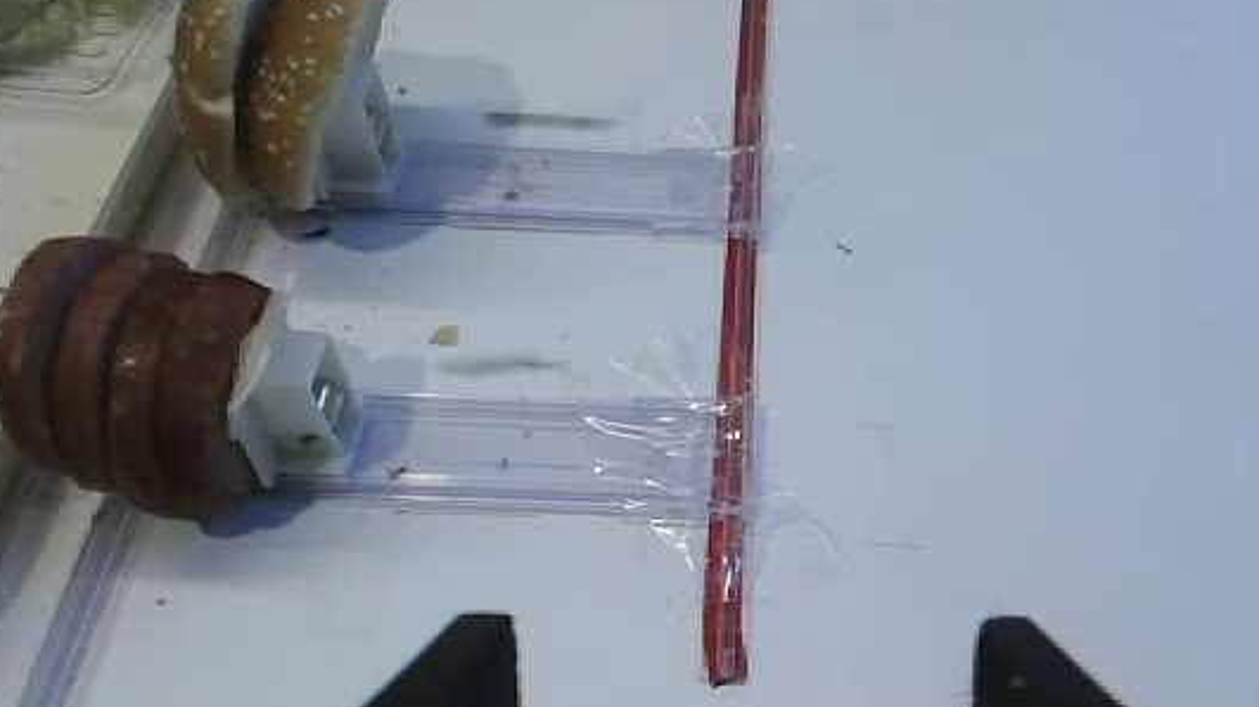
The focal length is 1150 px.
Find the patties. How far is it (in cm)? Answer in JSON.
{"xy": [122, 373], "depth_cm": 27.8}
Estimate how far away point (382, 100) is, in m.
0.374
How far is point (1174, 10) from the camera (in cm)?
47.1
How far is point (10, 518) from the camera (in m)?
0.317
